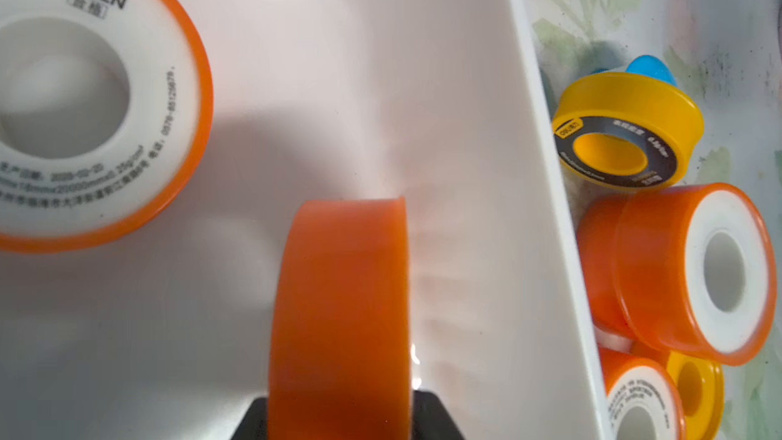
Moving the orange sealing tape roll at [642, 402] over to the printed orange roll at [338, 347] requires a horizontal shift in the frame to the left.
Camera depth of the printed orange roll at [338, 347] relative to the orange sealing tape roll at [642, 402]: closer.
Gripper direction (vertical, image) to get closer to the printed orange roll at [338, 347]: up.
